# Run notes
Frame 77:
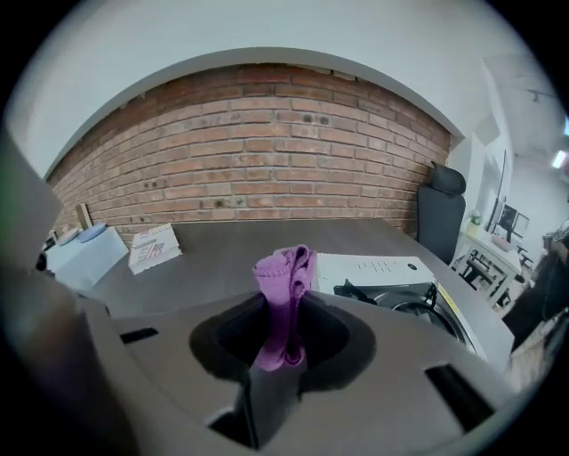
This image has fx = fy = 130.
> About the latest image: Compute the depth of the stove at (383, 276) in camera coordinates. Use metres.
0.200 metres
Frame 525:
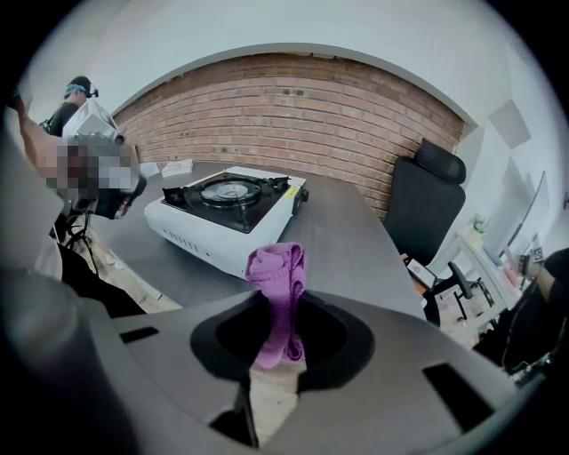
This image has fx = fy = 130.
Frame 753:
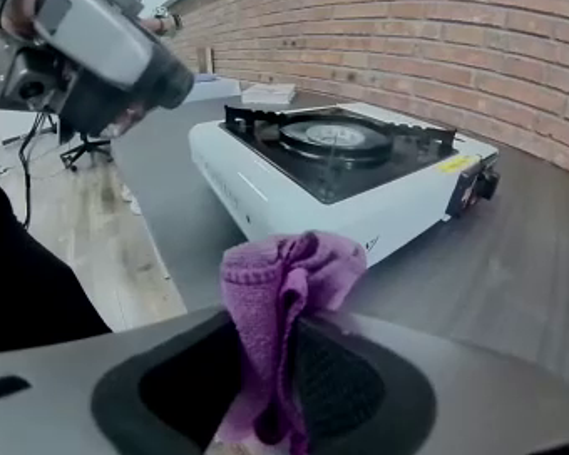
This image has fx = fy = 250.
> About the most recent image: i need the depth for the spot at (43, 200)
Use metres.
1.587 metres
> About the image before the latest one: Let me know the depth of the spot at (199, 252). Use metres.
0.181 metres
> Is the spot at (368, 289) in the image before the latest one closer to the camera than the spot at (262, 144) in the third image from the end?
Yes
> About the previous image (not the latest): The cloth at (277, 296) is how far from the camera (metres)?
0.089 metres
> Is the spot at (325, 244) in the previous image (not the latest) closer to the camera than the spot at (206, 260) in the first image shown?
Yes
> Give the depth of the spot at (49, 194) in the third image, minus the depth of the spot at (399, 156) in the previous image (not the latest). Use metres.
1.051 metres
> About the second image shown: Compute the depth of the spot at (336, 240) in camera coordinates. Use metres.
0.307 metres
